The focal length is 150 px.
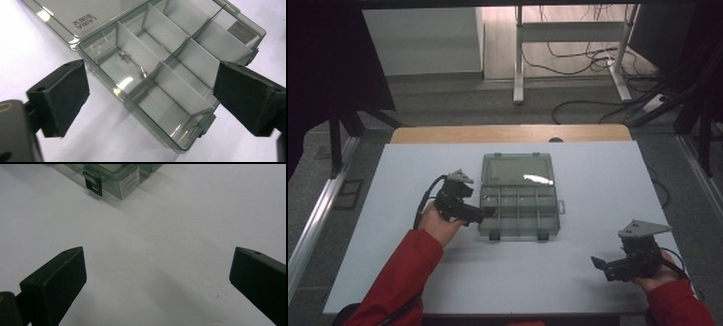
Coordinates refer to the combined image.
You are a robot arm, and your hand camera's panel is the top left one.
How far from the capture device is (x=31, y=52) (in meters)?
0.16

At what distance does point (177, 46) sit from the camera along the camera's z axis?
0.601ft

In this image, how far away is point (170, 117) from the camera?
0.16m

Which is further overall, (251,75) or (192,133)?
(192,133)

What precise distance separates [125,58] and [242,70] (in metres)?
0.13

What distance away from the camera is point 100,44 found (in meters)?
0.18

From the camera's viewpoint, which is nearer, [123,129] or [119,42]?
[123,129]

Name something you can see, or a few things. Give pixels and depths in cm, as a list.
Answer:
- tray (152, 91): 17.1 cm

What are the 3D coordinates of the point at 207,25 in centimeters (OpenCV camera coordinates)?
(8.4, -7.2, 18.8)

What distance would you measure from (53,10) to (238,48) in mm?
231

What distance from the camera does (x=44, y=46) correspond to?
0.17m

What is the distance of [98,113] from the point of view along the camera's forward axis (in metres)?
0.15

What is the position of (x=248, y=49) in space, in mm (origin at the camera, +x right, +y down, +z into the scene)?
(125, -37, 172)

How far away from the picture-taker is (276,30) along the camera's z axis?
269 mm

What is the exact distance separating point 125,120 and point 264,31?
8.20 inches

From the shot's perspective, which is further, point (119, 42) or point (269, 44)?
point (269, 44)

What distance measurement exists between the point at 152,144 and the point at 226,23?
200mm

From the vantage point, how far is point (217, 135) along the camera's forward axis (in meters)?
0.17
